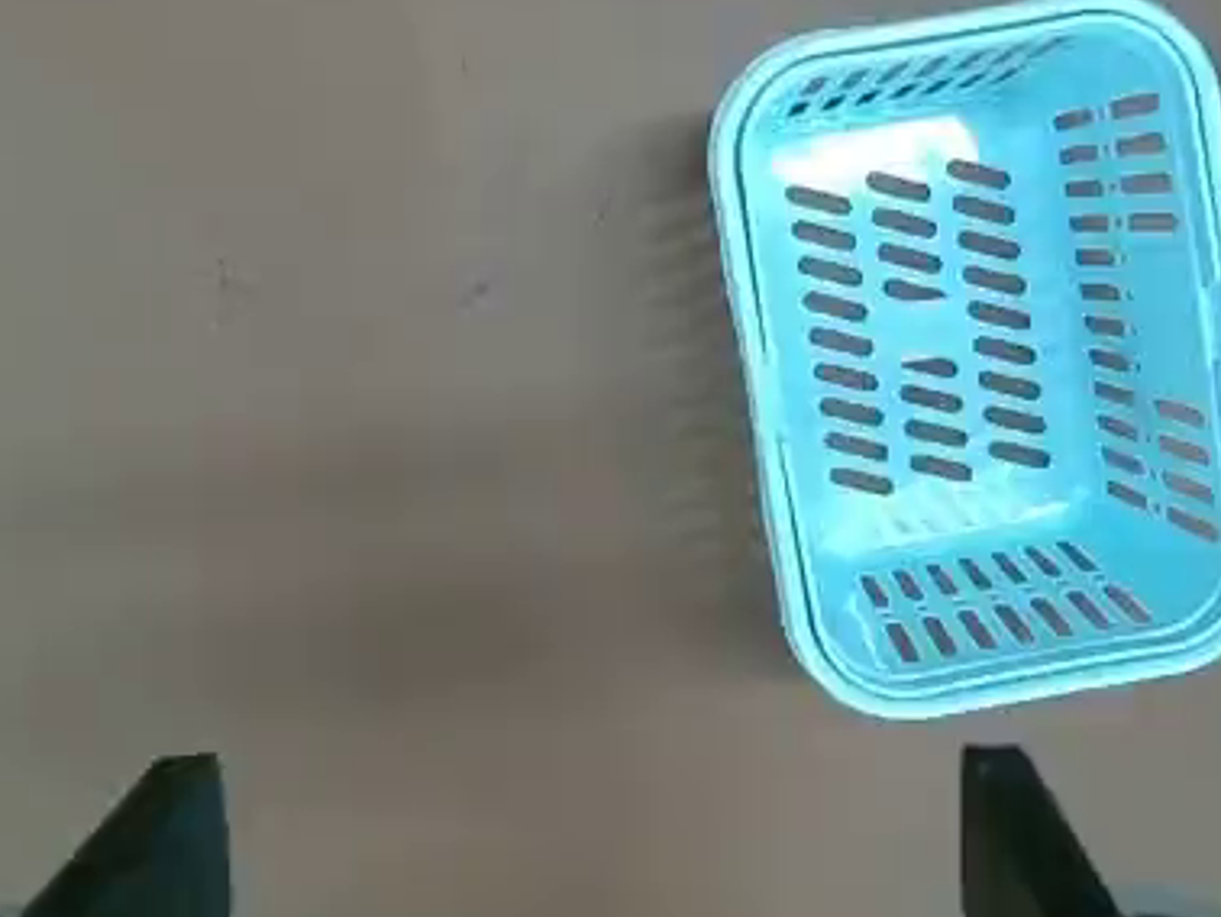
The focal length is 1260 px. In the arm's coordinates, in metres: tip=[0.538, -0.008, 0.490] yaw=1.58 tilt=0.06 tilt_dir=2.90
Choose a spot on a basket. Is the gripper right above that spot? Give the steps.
Basket: at (734, 285)
Going straight down, the gripper lands at: (645, 375)
Error right in the image ≈ 0.036 m
Error up in the image ≈ 0.050 m
Image right, in the arm's axes = (cos(yaw), sin(yaw)) = (cos(1.58), sin(1.58)) = (-0.009, 1.000)
Image up, in the arm's axes = (-sin(yaw), cos(yaw)) = (-1.000, -0.009)
Move = error right · image right + error up · image up = 0.036 · (-0.009, 1.000) + 0.050 · (-1.000, -0.009) = (-0.050, 0.036) m
New position = tip + move = (0.538, -0.008) + (-0.050, 0.036) = (0.488, 0.028) m
Distance to move = √((-0.050)² + 0.036²) = 0.062 m
Lined up (within 0.02 m)? 0.062 ≥ 0.02, so no
